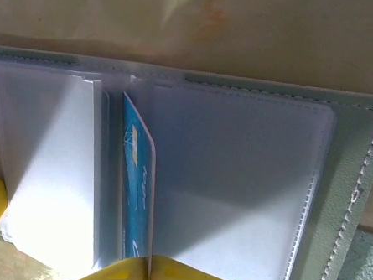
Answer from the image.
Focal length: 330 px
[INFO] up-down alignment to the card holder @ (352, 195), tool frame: up 17 mm
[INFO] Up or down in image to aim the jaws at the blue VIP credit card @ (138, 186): up
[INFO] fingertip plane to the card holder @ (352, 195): 14 mm
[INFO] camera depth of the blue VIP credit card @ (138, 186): 106 mm
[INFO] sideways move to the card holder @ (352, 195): right 63 mm
